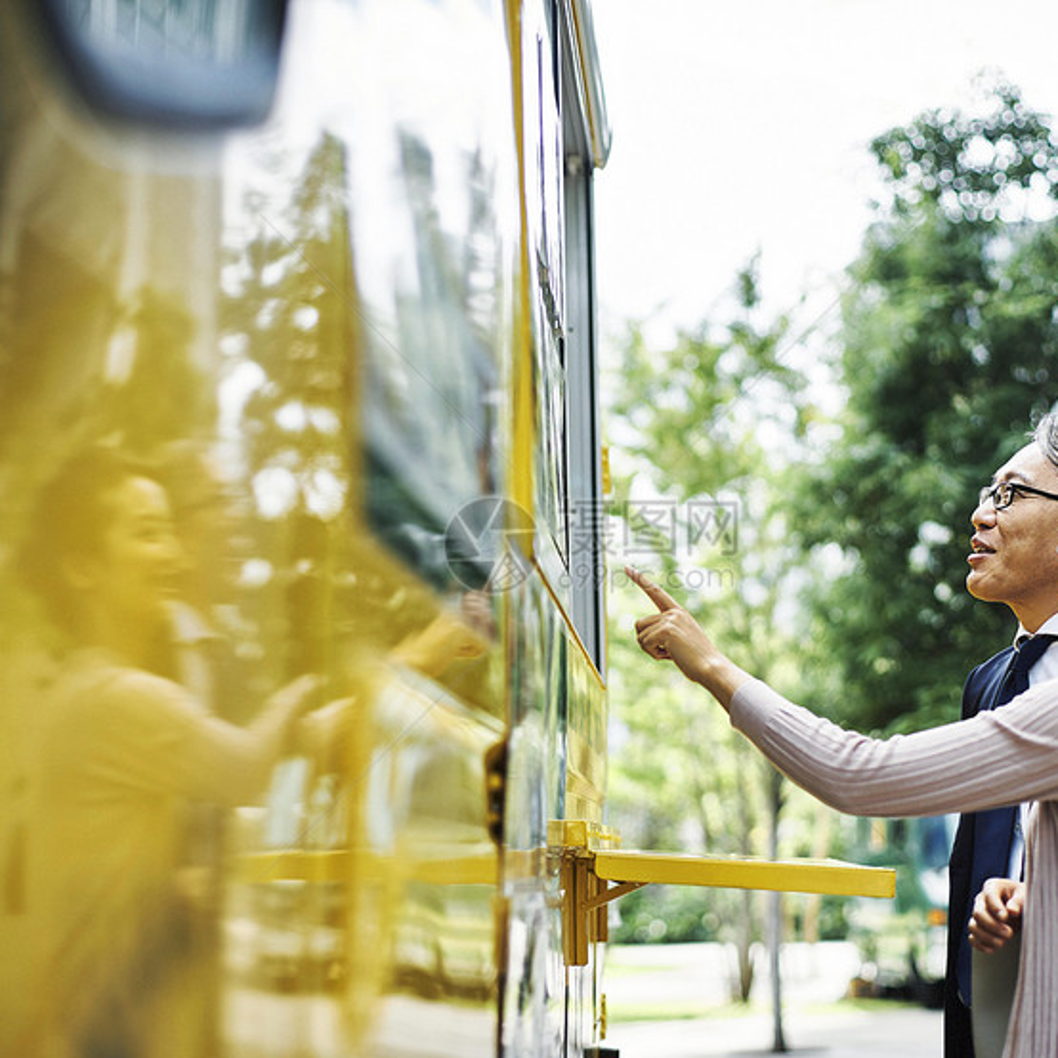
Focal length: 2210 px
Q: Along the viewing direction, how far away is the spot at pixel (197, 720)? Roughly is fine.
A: 1.66 metres
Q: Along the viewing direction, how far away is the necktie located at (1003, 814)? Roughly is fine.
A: 2.80 metres
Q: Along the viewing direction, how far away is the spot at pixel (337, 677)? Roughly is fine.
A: 1.76 metres
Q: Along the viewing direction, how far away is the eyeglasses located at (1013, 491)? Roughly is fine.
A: 2.84 metres
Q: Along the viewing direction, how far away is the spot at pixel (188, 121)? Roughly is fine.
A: 1.69 metres
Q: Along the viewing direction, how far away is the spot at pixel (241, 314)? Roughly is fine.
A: 1.71 metres
